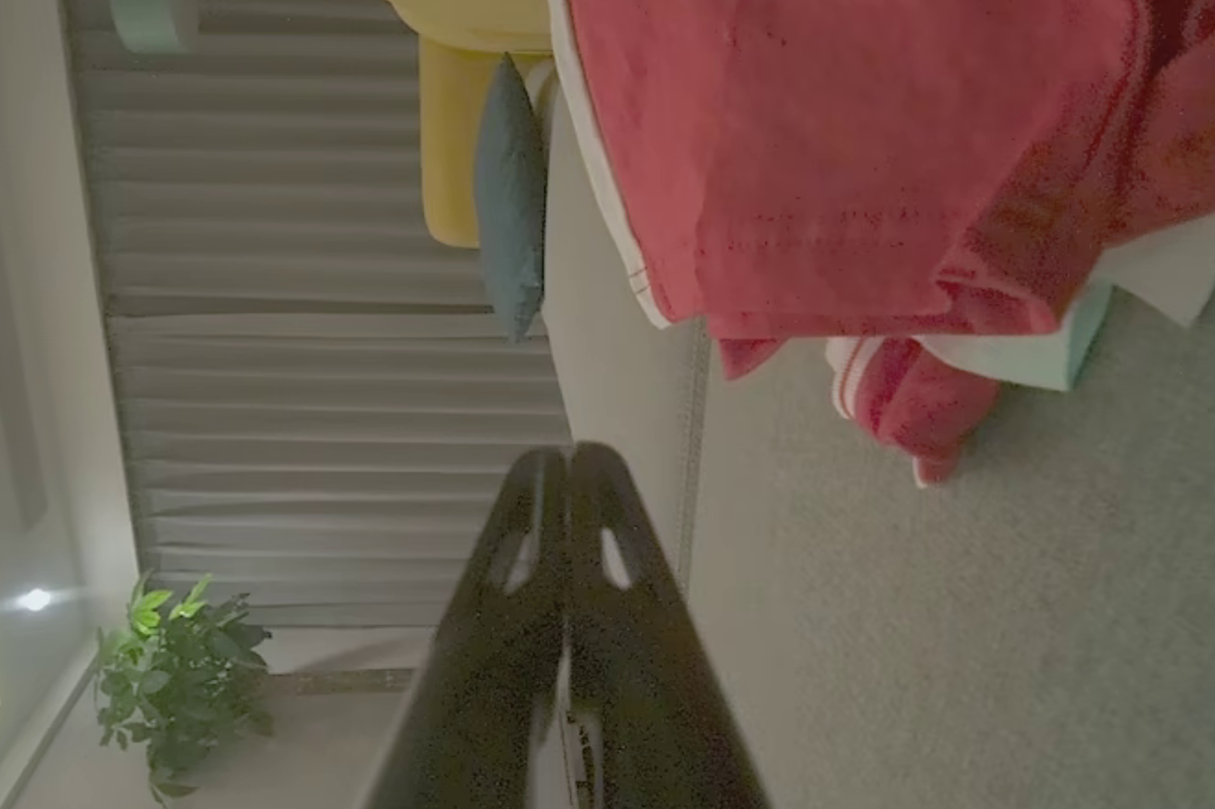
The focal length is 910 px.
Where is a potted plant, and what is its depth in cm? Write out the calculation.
Pixel: (176, 682)
Opposite edges: (100, 741), (248, 619)
Size in the image = √((248 − 100)² + (741 − 619)²) = 192 px
True size ≈ 73.1 cm
Distance = focal length × true size / size in the image = 910 × 73.1 / 192 = 346.5 cm
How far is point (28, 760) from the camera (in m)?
3.597
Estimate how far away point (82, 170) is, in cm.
372.2
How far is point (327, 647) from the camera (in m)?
4.312
